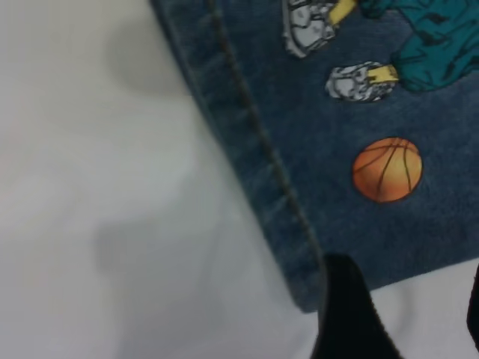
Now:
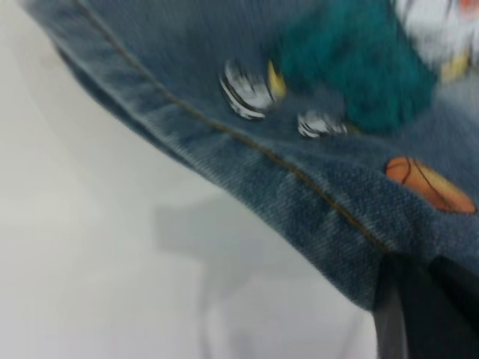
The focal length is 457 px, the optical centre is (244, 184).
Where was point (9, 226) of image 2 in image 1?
out of view
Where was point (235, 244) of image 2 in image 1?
[221, 255]
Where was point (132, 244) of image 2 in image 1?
[99, 227]
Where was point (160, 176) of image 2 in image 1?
[157, 154]
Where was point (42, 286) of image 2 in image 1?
out of view
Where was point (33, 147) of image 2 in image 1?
[6, 77]
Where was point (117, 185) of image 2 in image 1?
[100, 152]
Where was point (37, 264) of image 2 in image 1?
out of view
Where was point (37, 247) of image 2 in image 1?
out of view
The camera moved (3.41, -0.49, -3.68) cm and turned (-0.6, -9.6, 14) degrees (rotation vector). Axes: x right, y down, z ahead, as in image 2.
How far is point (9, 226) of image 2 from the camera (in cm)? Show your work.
In image 1: out of view, so can't triangulate
Depth ~ 22.3 cm
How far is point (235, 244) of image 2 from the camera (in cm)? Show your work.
In image 1: (221, 255)
Lens distortion: small
Without the rotation = (221, 255) rotated by (0.6, 9.6, -14) degrees = (315, 245)
Parallax in x = 315 - 235 = 80 px
Pixels from centre = 315 - 244 = 71 px
Depth = (focal length * move right - pixels from centre * move ahead) / parallax = (457 * 3.41 - 71 * (-3.68)) / 80 = (1558.37 - (-261.28)) / 80 = 1819.65 / 80 = 22.7 cm
